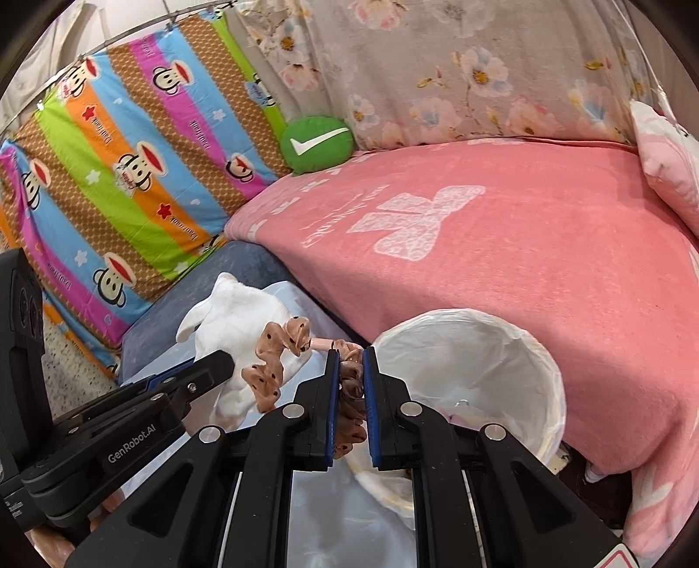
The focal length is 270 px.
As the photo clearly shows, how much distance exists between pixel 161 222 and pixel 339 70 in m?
0.94

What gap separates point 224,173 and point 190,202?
0.643 feet

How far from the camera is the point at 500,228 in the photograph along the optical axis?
379 millimetres

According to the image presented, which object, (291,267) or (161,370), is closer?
(161,370)

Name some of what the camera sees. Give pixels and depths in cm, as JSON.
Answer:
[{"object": "white-lined round basket", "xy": [537, 349], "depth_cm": 23.9}]

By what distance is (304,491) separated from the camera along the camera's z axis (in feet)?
0.78

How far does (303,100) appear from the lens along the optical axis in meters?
1.04

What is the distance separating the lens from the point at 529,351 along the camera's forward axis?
0.25 metres

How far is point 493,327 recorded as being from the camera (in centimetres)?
29.2

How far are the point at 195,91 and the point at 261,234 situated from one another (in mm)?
771

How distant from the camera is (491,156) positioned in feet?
1.94

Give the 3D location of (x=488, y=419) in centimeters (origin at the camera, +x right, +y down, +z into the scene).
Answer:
(21.8, 19.9, 35.9)

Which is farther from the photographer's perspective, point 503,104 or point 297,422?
point 503,104

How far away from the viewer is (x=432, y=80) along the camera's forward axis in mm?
649

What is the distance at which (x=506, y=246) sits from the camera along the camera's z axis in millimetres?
345

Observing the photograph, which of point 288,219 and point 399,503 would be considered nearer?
point 399,503

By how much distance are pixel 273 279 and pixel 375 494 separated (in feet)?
2.55

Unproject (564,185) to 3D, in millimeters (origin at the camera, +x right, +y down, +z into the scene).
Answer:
(418, -213, 378)
